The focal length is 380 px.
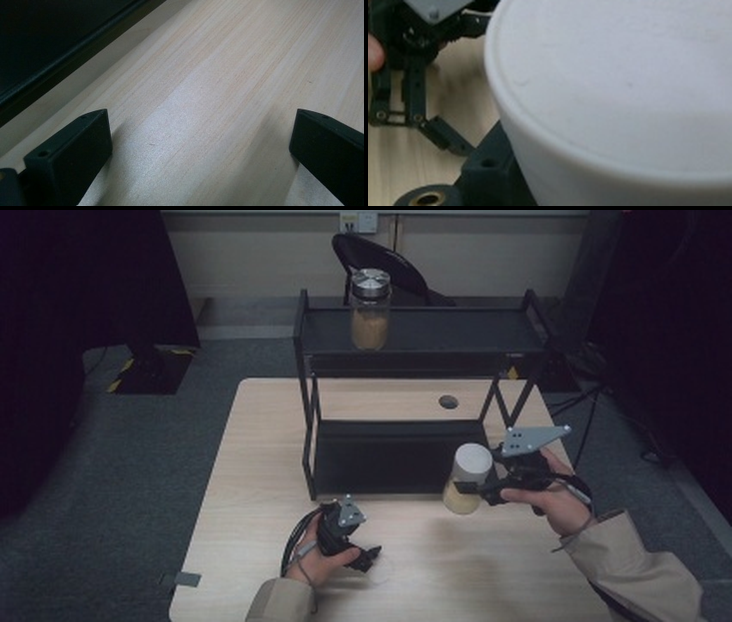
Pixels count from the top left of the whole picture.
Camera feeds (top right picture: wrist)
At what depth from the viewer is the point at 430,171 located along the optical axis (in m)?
0.300

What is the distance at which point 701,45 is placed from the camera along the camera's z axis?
0.188ft

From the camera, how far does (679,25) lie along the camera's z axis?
61 millimetres

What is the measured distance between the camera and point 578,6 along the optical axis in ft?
0.220

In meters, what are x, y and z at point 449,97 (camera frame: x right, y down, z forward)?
(-0.084, -0.005, 0.350)

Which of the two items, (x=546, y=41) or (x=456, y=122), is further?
(x=456, y=122)

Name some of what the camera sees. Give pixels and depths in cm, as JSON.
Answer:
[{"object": "white lid", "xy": [685, 57], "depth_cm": 5.6}]

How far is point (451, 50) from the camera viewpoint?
1.292 feet

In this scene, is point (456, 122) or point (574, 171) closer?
point (574, 171)

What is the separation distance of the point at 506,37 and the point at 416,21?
222 mm

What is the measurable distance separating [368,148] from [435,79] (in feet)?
0.260

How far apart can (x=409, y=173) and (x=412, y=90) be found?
69mm

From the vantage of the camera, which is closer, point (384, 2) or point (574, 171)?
point (574, 171)

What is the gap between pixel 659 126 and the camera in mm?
49

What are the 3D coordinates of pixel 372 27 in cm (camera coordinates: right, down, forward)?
(-11.2, -4.9, 26.8)

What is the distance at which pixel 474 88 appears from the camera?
1.158 feet

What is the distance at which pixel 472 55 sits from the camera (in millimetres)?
383

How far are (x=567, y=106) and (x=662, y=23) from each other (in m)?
0.022
